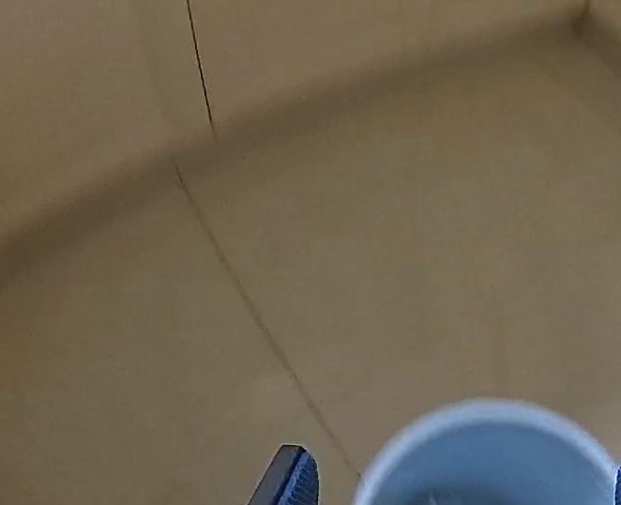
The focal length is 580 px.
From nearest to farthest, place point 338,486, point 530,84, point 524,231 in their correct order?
point 338,486, point 524,231, point 530,84

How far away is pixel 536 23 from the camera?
106.2 cm

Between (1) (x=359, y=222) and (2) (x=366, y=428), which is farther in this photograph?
(1) (x=359, y=222)

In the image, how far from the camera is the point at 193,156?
949mm

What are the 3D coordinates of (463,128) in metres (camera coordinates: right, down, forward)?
(0.250, -0.212, 0.948)

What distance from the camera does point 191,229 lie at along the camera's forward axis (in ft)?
2.83

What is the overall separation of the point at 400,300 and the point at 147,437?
37.0cm

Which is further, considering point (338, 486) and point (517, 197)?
point (517, 197)

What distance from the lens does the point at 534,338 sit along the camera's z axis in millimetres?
711

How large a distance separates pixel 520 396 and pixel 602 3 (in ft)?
2.91

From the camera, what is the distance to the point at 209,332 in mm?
758

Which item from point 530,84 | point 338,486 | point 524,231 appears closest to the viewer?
point 338,486

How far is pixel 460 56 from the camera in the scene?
41.18 inches

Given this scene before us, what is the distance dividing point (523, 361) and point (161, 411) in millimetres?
462

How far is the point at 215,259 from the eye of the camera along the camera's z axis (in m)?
0.82

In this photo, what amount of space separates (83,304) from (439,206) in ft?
1.77

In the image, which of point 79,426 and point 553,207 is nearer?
point 79,426

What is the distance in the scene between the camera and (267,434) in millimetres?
674

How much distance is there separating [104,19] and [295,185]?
385 millimetres

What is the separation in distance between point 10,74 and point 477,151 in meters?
0.71

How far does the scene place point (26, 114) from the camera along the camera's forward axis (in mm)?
704

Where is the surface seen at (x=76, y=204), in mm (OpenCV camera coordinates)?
(-368, -80, 859)

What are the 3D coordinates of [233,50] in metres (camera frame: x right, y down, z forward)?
(-0.123, -0.289, 0.811)
